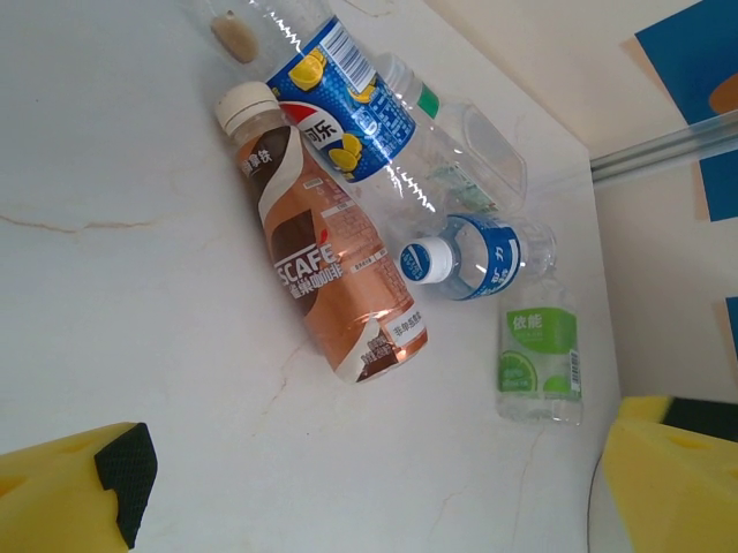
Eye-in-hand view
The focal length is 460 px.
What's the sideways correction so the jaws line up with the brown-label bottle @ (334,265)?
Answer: It comes to 20 mm left.
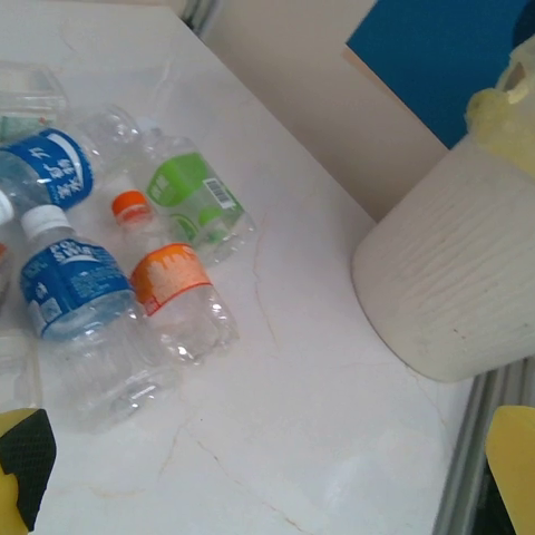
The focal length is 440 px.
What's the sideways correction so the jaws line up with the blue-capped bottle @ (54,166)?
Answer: It comes to 153 mm left.
